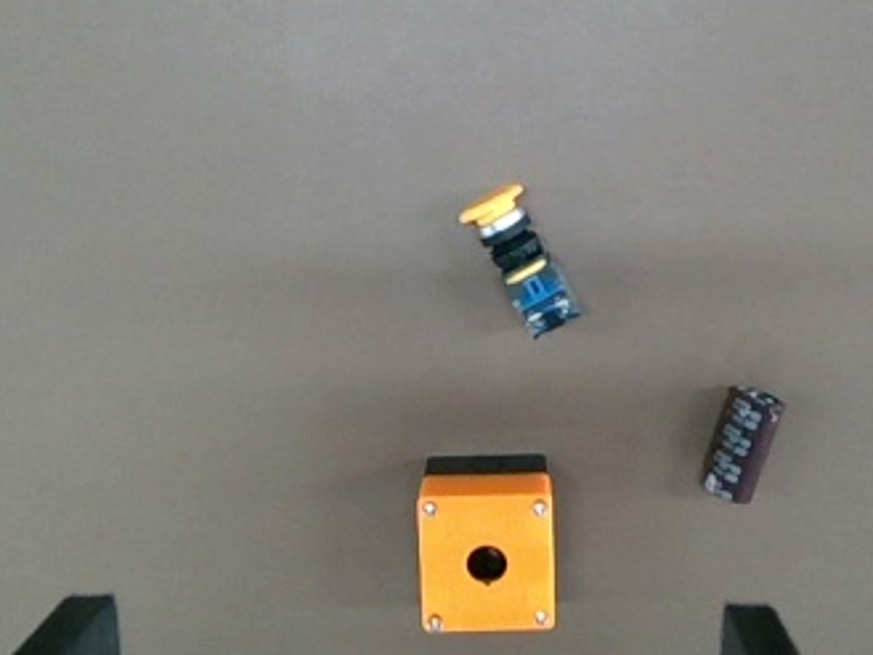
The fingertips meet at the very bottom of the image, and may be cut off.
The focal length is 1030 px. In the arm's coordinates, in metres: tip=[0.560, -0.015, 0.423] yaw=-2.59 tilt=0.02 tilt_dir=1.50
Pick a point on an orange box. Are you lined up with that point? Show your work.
Orange box: pixel (486, 505)
Going straight down, the gripper lands at: (479, 262)
Error right in the picture ≈ 0.003 m
Error up in the picture ≈ -0.123 m
Picture right, in the arm's axes = (cos(yaw), sin(yaw)) = (cos(-2.59), sin(-2.59)) = (-0.852, -0.524)
Picture up, in the arm's axes = (-sin(yaw), cos(yaw)) = (0.524, -0.852)
Move = error right × picture right + error up × picture up = 0.003 × (-0.852, -0.524) + (-0.123) × (0.524, -0.852) = (-0.067, 0.103) m
New position = tip + move = (0.560, -0.015) + (-0.067, 0.103) = (0.493, 0.088) m
Distance to move = √((-0.067)² + 0.103²) = 0.123 m
Lined up (within 0.02 m)? 0.123 ≥ 0.02, so no
